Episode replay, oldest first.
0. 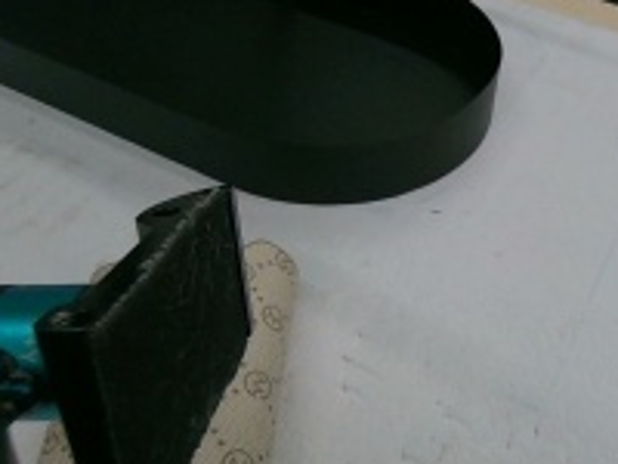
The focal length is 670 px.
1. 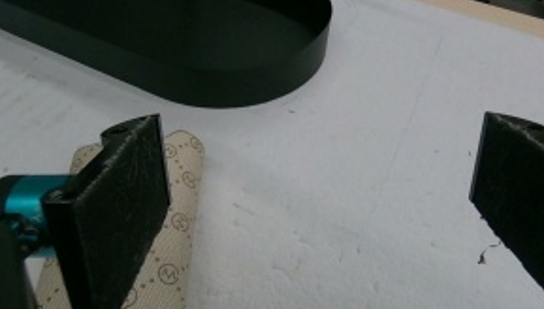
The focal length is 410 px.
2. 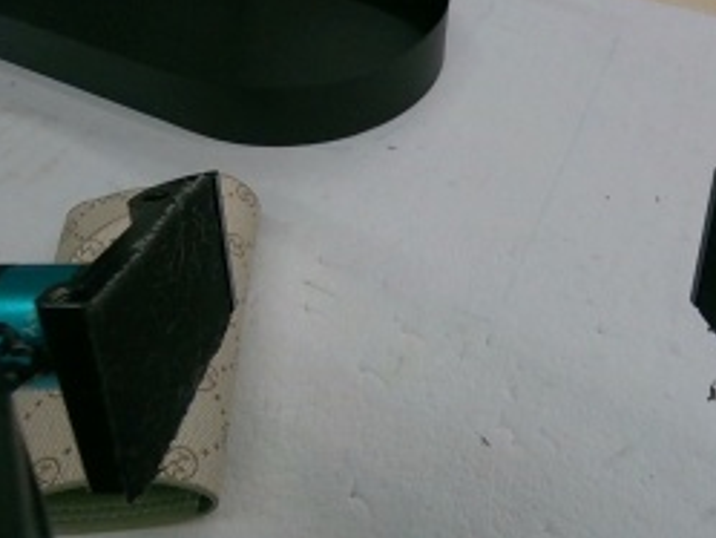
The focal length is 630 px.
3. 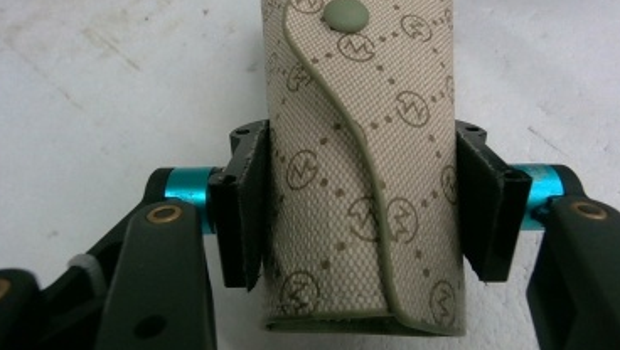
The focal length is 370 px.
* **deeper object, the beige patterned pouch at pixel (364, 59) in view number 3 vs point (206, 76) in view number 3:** Point (206, 76) in view number 3
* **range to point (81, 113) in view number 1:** 0.253 m
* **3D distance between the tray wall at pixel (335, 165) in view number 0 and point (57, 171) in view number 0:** 0.116 m
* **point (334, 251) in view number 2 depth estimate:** 0.230 m
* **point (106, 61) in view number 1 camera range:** 0.267 m
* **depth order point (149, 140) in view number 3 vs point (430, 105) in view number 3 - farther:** Point (149, 140) in view number 3
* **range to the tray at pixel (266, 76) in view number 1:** 0.249 m
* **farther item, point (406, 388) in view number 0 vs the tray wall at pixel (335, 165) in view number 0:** The tray wall at pixel (335, 165) in view number 0
